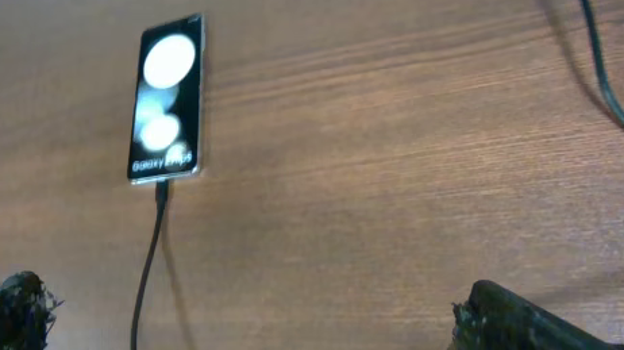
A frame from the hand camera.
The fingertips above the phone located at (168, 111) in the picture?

no

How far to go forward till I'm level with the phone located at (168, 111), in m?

0.306 m

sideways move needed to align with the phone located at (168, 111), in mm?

left 85 mm

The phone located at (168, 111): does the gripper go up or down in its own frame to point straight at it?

down

